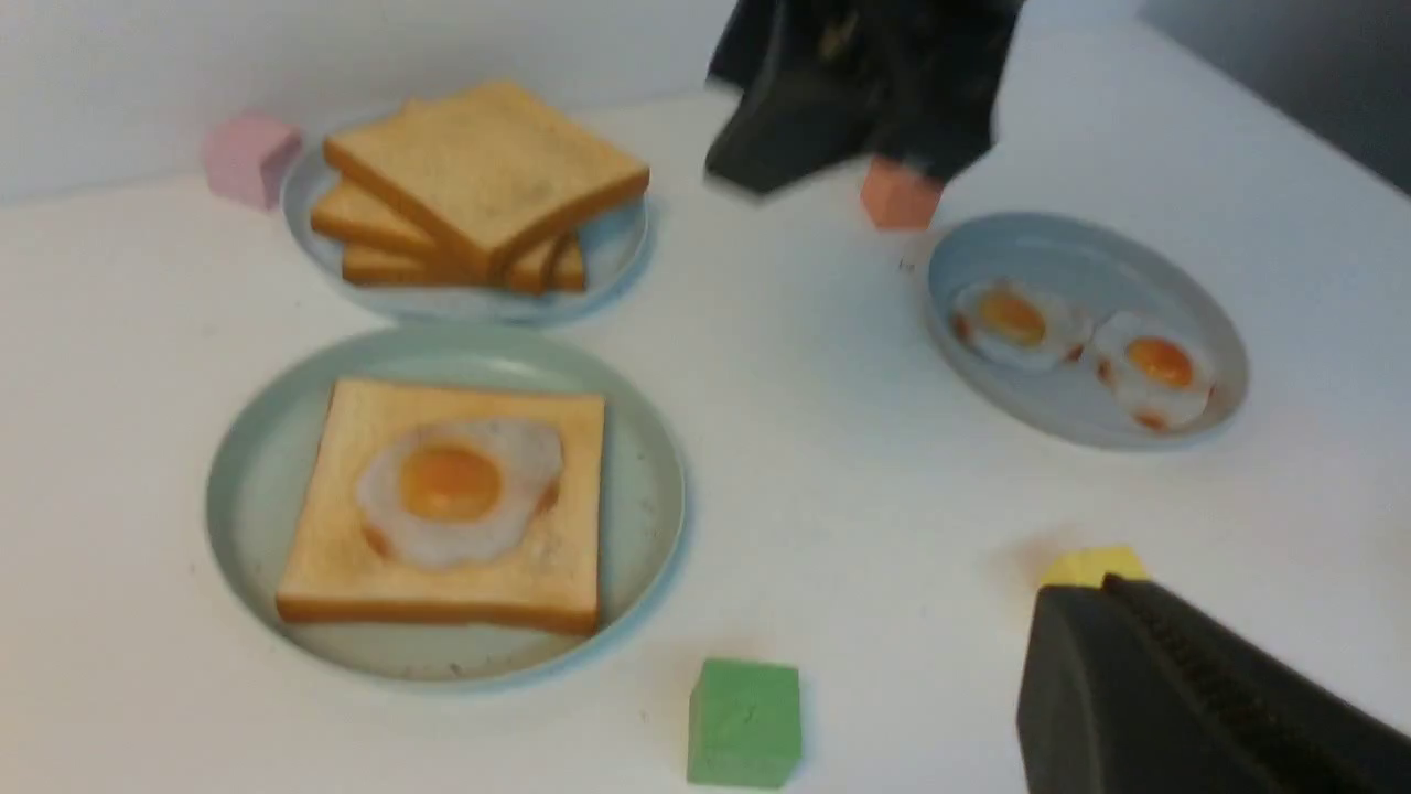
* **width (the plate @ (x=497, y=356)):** 19.0 cm.
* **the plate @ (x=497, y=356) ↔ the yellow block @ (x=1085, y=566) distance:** 28.5 cm.
